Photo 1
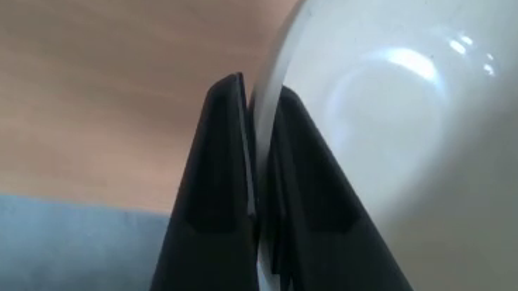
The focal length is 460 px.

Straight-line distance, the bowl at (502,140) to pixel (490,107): 1.4 cm.
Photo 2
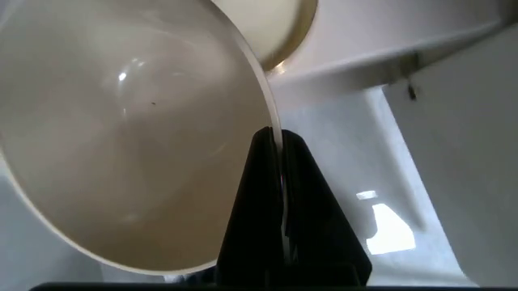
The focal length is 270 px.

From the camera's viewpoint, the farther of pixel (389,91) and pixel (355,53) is pixel (389,91).
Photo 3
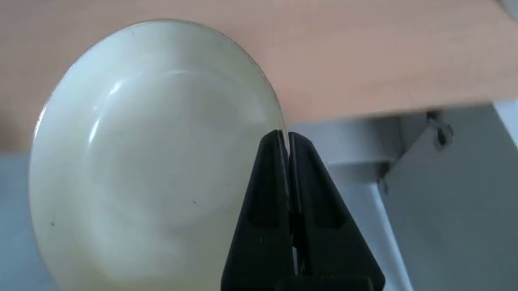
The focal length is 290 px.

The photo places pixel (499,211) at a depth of 30.9 cm.
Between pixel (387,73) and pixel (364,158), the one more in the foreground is pixel (387,73).
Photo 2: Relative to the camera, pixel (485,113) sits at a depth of 28.5 cm.
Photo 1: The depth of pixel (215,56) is 27.3 cm.
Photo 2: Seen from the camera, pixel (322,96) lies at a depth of 54.4 cm.
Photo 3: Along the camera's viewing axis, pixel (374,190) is 98.3 cm out.
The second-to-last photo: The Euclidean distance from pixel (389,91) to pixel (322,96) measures 12.5 cm.
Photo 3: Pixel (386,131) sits 61.1 cm from the camera.
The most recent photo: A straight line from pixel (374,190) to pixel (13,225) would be 101.4 cm long.
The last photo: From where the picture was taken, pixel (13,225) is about 64.7 cm away.
